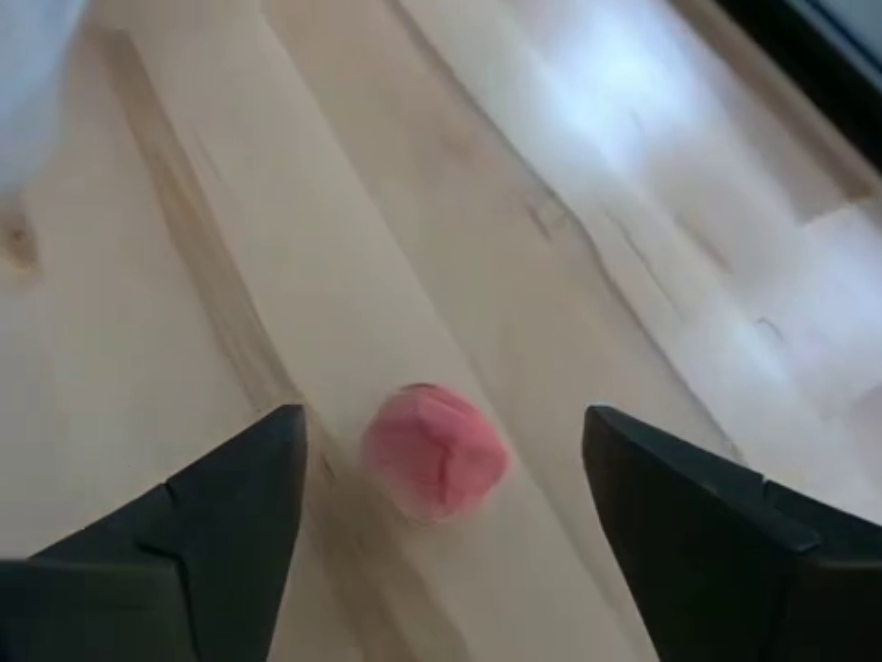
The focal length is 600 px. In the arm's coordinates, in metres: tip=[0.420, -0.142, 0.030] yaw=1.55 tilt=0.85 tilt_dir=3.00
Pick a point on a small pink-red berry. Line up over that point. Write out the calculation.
Small pink-red berry: pixel (436, 453)
Going straight down, the gripper lands at: (450, 449)
Offset right in the picture: about -0.002 m
Offset up in the picture: about 0.000 m
Picture right, in the arm's axes = (cos(yaw), sin(yaw)) = (cos(1.55), sin(1.55)) = (0.021, 1.000)
Picture up, in the arm's axes = (-sin(yaw), cos(yaw)) = (-1.000, 0.021)
Move = offset right * picture right + offset up * picture up = -0.002 * (0.021, 1.000) + 0.000 * (-1.000, 0.021) = (0.000, -0.002) m
Goal = tip + move = (0.420, -0.142) + (0.000, -0.002) = (0.420, -0.144) m
Length of the move = sqrt(0.000^2 + (-0.002)^2) = 0.002 m
Lined up to begin with (within 0.02 m)? 0.002 < 0.02, so yes
